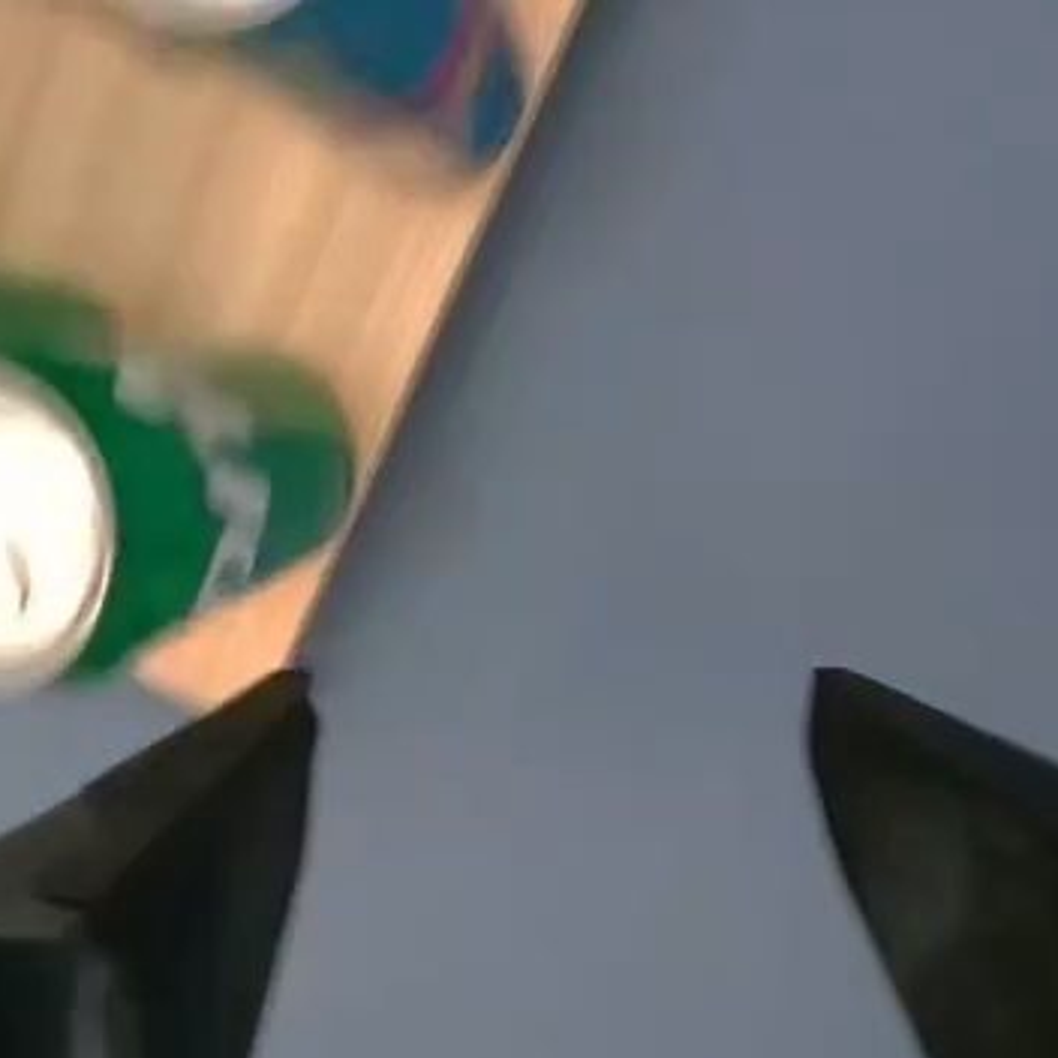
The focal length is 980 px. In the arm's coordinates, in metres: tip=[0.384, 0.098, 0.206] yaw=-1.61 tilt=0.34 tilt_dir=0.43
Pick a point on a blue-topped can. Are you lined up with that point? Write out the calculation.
Blue-topped can: pixel (413, 61)
Going straight down, the gripper lands at: (606, 583)
Offset right in the image: about -0.028 m
Offset up in the image: about 0.097 m
Image right, in the arm's axes = (cos(yaw), sin(yaw)) = (cos(-1.61), sin(-1.61)) = (-0.039, -0.999)
Image up, in the arm's axes = (-sin(yaw), cos(yaw)) = (0.999, -0.039)
Move = offset right * image right + offset up * image up = -0.028 * (-0.039, -0.999) + 0.097 * (0.999, -0.039) = (0.098, 0.024) m
Goal = tip + move = (0.384, 0.098) + (0.098, 0.024) = (0.482, 0.122) m
Distance to move = sqrt(0.098^2 + 0.024^2) = 0.101 m
Lined up (within 0.02 m)? 0.101 >= 0.02, so no
